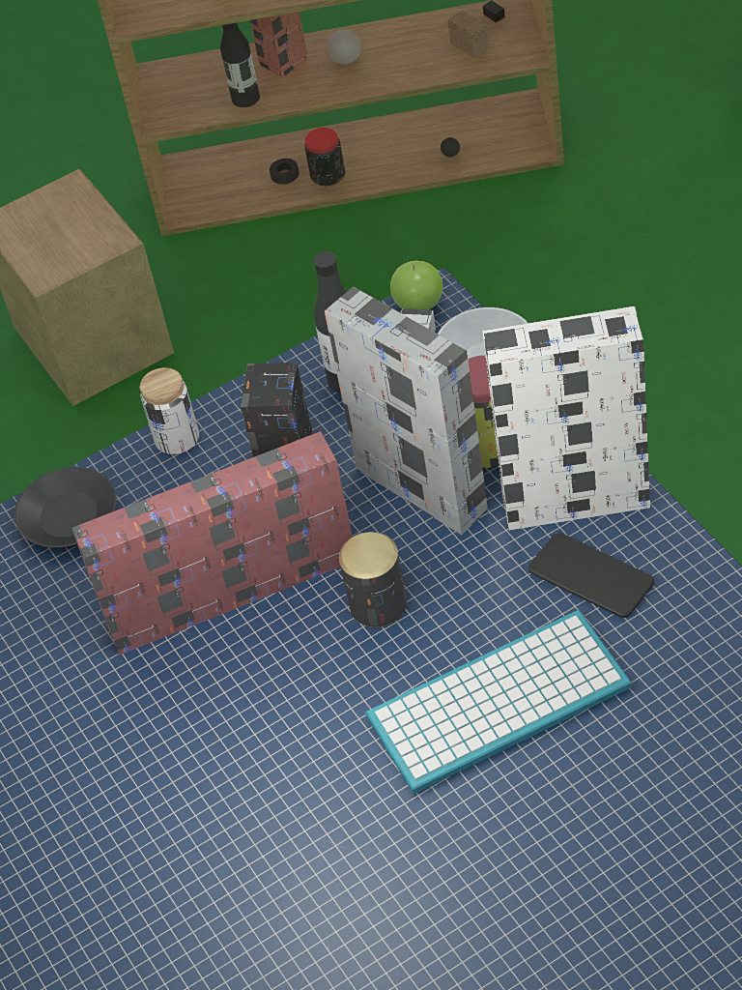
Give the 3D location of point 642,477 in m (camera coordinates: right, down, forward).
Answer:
(0.349, -0.023, 2.742)

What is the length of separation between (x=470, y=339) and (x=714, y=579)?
0.54 m

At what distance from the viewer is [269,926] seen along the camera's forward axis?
2.47 meters

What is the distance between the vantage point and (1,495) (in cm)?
422.9

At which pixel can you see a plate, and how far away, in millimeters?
(63, 505), 2918 millimeters

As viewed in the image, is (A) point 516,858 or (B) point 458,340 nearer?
(A) point 516,858

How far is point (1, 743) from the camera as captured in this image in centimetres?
268.0

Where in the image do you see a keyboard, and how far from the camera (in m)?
(497, 701), 2.606 m

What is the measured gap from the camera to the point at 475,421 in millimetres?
2688

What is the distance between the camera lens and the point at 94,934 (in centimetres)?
248.9

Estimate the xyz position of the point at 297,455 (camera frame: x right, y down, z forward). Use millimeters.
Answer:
(-92, -49, 2653)

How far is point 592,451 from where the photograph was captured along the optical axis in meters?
2.69

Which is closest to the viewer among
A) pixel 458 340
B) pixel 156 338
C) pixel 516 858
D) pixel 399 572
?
pixel 516 858

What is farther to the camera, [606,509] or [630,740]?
[606,509]

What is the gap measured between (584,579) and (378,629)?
0.884 feet

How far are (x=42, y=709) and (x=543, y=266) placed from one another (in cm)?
204.9

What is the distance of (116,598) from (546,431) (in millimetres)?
575

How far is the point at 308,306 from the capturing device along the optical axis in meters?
4.46

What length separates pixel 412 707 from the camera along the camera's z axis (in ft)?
8.59
